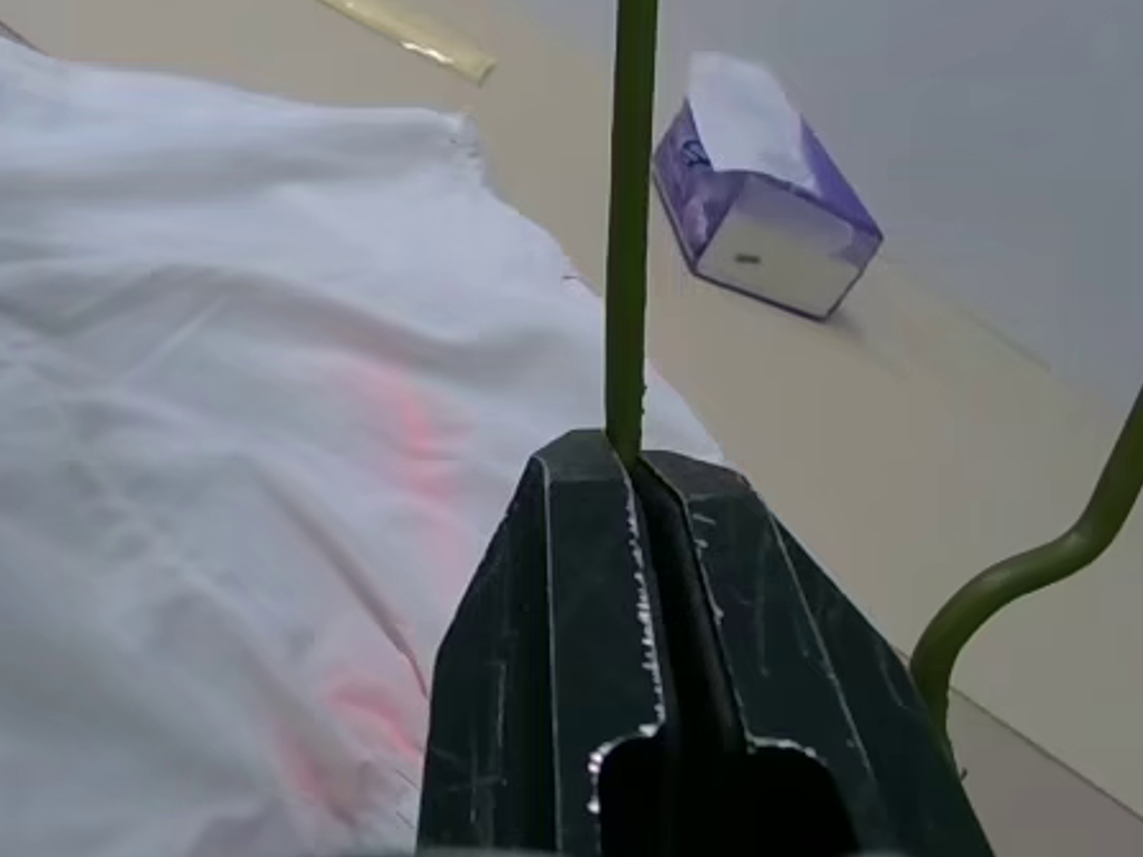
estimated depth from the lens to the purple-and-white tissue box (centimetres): 52.1
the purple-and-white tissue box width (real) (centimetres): 13.9
